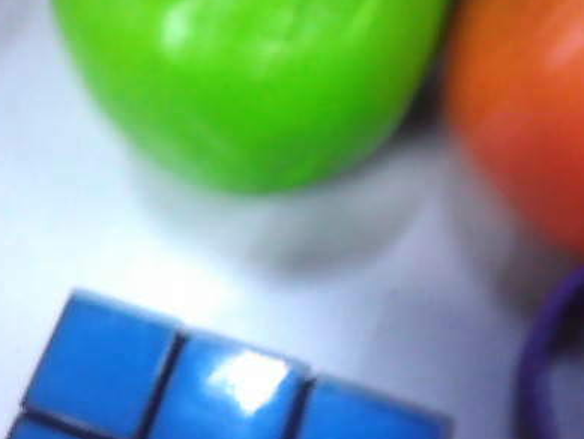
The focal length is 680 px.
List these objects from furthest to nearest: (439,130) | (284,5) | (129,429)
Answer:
(439,130) → (284,5) → (129,429)

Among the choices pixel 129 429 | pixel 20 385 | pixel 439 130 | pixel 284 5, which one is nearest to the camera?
pixel 129 429

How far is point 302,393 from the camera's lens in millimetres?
96

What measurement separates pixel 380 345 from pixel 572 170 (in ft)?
0.20

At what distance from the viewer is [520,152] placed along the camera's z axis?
0.400ft

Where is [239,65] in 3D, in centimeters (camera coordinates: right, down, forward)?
(-0.9, -2.6, 11.6)

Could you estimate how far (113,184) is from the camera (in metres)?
0.17

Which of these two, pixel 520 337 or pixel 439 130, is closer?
pixel 520 337

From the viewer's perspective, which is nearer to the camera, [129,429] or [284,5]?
[129,429]

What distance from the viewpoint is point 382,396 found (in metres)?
0.15

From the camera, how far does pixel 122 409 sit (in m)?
0.10

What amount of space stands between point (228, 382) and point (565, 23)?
0.249 feet

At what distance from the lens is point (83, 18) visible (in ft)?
0.41

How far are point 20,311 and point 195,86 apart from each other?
7.9cm

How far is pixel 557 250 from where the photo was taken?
16.6 cm

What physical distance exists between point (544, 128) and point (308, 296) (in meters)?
0.07

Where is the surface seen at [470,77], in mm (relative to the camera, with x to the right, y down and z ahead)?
(32, -25, 126)

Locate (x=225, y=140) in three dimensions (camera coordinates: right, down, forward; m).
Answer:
(-0.012, -0.015, 0.126)

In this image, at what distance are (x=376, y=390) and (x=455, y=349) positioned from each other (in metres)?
0.02

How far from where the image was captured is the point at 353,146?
135 millimetres

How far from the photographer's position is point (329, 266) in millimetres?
165

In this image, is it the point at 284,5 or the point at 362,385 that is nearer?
the point at 284,5

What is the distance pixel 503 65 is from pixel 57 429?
0.09 metres
